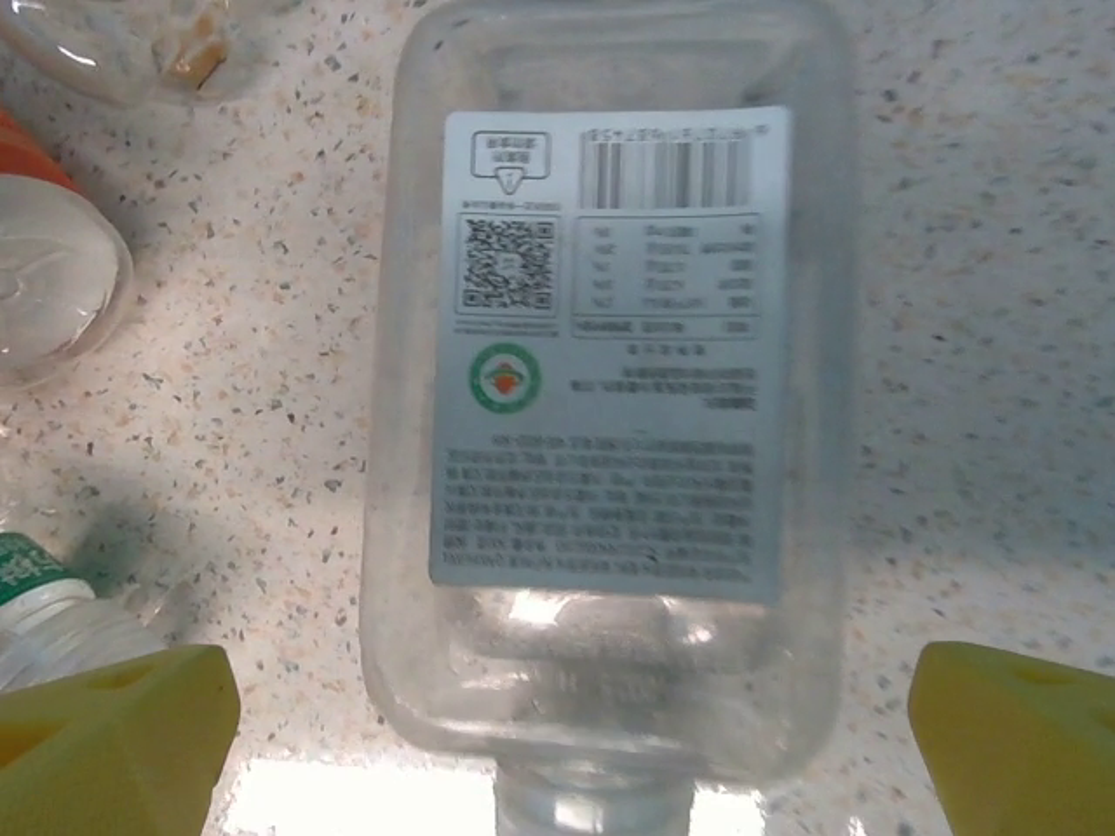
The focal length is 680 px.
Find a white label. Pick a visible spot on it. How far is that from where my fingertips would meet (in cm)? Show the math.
Where the fingertips would meet: pixel (570, 678), depth ≈ 9.3 cm
White label: pixel (610, 410), depth ≈ 12.2 cm
Forward = object depth − fingertip depth = 12.2 − 9.3 = 2.9 cm
Right of the fingertips ≈ 0.8 cm
Down from the fingertips ≈ -3.7 cm
Total distance = √(forward² + right² + down²) = √(2.9² + 0.8² + (-3.7)²) = 4.8 cm
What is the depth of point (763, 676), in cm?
16.0
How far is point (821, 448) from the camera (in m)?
0.161
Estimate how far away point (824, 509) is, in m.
0.161
